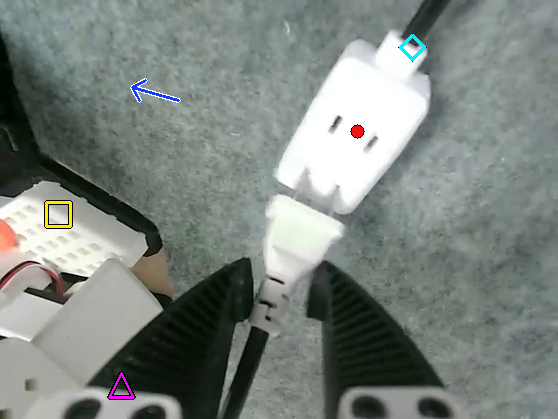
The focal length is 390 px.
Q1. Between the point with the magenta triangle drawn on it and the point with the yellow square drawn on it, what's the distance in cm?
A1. around 12.8 centimetres

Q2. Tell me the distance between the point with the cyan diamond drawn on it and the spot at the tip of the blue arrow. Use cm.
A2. around 10.3 centimetres

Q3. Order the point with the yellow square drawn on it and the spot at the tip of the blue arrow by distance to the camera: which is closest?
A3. the spot at the tip of the blue arrow

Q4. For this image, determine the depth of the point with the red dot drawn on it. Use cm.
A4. around 11.7 centimetres

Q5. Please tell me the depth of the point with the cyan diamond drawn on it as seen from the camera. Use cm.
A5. around 10.3 centimetres

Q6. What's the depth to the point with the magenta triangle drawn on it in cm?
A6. around 7.7 centimetres

